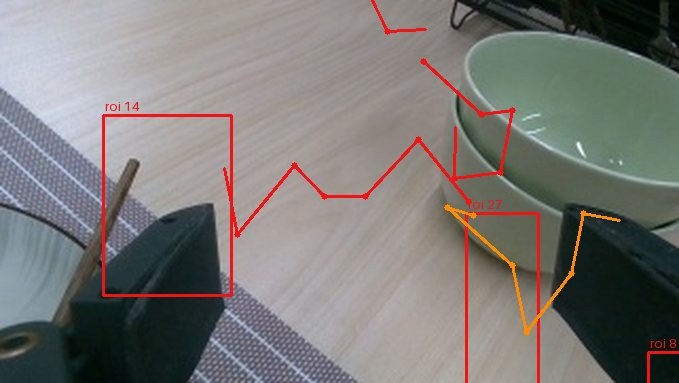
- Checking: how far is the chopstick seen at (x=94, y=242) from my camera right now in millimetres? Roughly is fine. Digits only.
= 160
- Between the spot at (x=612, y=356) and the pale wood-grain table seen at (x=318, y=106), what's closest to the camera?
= spot at (x=612, y=356)
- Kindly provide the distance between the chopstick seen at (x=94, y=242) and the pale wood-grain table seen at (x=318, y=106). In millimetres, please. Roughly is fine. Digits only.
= 179
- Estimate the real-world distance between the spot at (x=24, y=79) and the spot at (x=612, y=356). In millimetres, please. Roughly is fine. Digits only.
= 314
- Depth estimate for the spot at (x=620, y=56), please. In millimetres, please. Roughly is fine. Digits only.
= 241
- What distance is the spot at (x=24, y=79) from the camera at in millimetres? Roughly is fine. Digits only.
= 268
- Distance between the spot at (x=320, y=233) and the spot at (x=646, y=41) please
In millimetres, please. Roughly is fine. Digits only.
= 356
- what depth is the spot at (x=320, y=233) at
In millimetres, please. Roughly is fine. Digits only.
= 232
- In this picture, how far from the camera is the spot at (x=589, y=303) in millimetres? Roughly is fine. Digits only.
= 84
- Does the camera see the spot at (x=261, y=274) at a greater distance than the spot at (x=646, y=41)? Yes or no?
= no
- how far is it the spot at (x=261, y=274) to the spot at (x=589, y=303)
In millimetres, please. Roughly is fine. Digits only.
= 151
